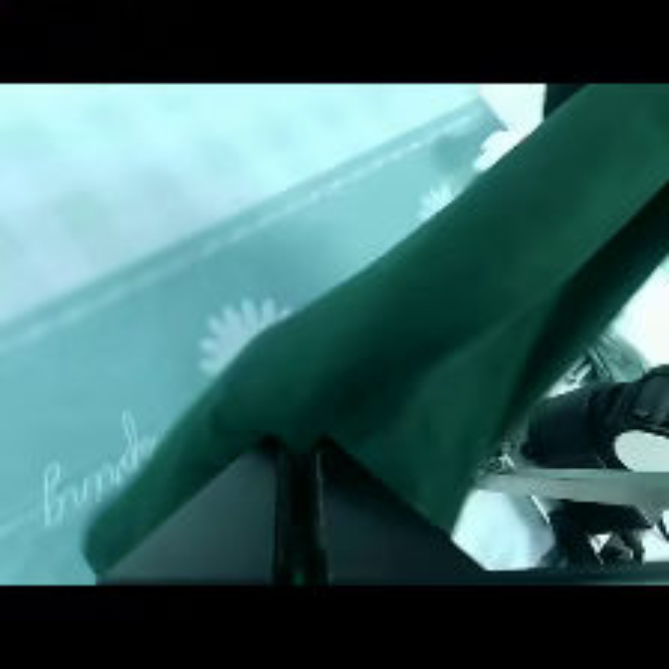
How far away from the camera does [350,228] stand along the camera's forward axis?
722 mm

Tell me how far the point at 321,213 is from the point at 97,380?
0.290 m

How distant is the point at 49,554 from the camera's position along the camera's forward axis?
47.6 cm

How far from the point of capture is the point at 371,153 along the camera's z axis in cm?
77.2

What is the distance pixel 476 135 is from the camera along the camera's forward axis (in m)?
0.863

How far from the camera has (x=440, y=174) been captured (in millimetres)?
811

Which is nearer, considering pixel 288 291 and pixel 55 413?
pixel 55 413

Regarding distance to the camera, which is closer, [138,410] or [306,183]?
[138,410]

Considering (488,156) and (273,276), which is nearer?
(273,276)

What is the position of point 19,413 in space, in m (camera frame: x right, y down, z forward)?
(-0.205, 0.047, 0.503)

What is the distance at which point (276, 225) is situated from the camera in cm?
68.6

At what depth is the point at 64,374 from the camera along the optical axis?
1.739 feet

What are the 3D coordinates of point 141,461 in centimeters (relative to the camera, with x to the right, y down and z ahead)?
(-12.5, 8.5, 53.0)

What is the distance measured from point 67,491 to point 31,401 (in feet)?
0.228

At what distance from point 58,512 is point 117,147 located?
32.8 cm

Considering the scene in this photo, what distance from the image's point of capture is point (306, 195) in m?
0.716

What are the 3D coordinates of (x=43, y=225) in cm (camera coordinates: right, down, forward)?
(-21.5, -9.7, 57.5)

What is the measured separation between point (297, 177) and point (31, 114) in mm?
249

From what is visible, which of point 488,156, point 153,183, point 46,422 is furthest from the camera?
point 488,156

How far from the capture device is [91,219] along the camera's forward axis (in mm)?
597

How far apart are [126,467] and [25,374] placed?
0.324 feet

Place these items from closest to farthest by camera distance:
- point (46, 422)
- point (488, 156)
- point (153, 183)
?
point (46, 422) < point (153, 183) < point (488, 156)

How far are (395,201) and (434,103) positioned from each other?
0.548 ft
